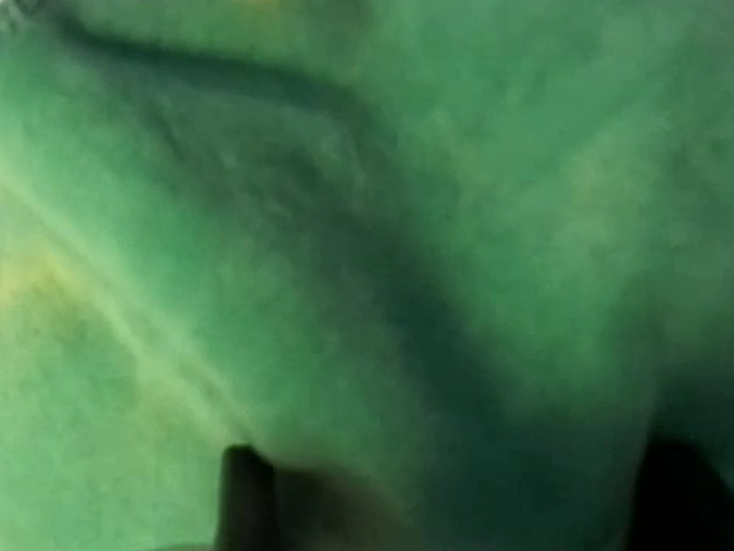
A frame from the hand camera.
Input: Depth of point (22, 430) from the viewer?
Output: The camera is 16.3 centimeters from point (22, 430).
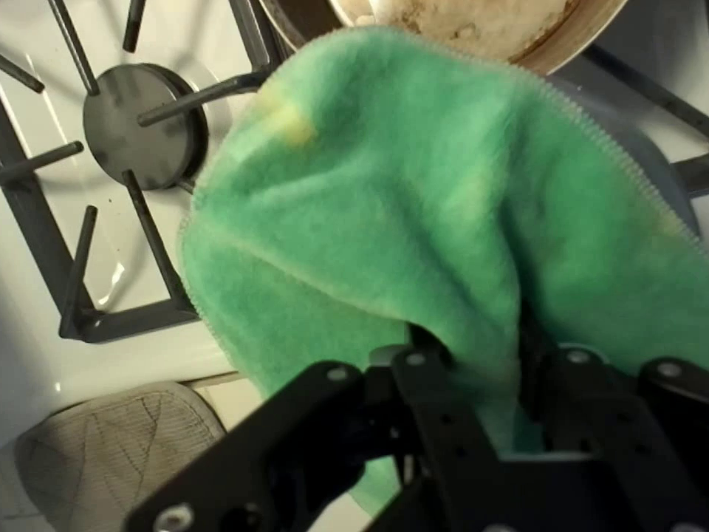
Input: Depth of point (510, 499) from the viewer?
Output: The camera is 7.5 centimeters from point (510, 499).
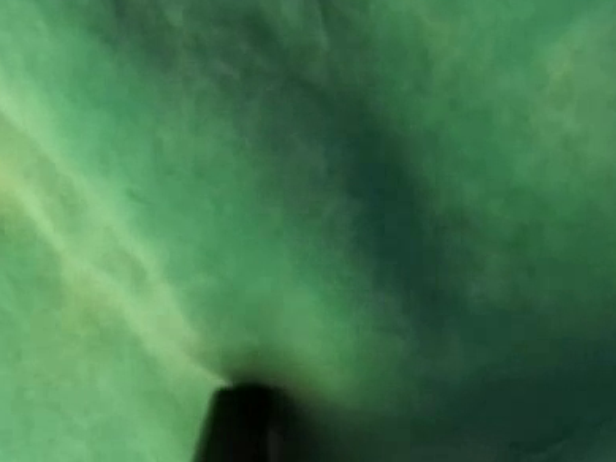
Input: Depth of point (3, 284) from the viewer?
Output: The camera is 16.6 centimeters from point (3, 284).
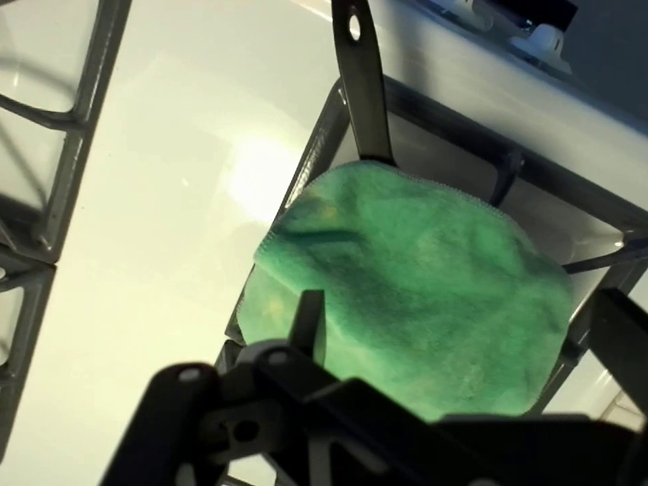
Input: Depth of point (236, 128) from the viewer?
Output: The camera is 35.8 centimeters from point (236, 128).
